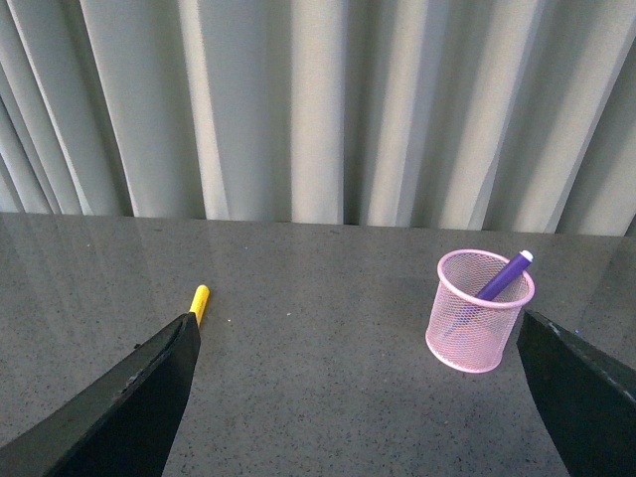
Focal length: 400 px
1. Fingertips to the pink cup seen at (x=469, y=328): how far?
0.314 m.
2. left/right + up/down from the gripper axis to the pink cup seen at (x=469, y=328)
Right 0.136 m, down 0.189 m.
